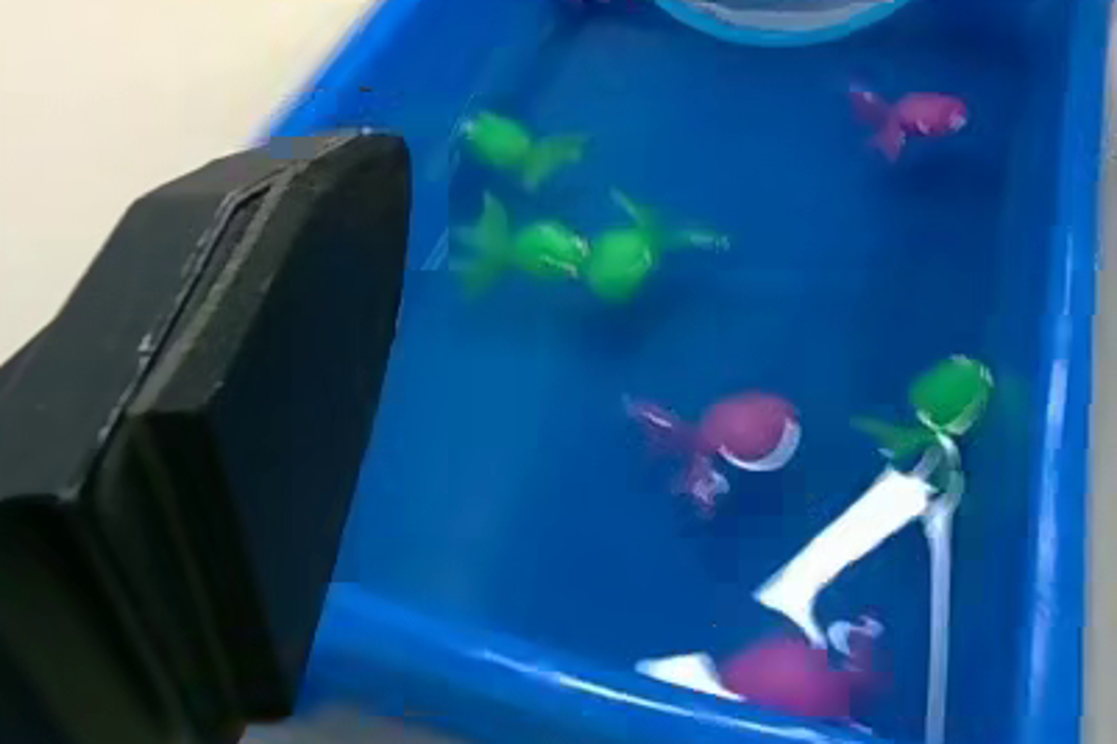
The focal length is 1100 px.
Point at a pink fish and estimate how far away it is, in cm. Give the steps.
Pixel: (923, 112)
Endpoints: (861, 121), (955, 131)
Size in pixels = √((955 - 861)² + (131 - 121)²) = 95 px
Actual size ≈ 2.9 cm
Depth = focal length × actual size / size in pixels = 1100 × 2.9 / 95 = 33.6 cm
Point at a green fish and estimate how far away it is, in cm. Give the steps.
Pixel: (502, 143)
Endpoints: (463, 139), (563, 165)
Size in pixels = √((563 - 463)² + (165 - 139)²) = 103 px
Actual size ≈ 3.0 cm
Depth = focal length × actual size / size in pixels = 1100 × 3.0 / 103 = 32.0 cm
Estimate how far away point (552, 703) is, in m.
0.17
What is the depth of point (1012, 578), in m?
0.20
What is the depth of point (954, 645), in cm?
21.9
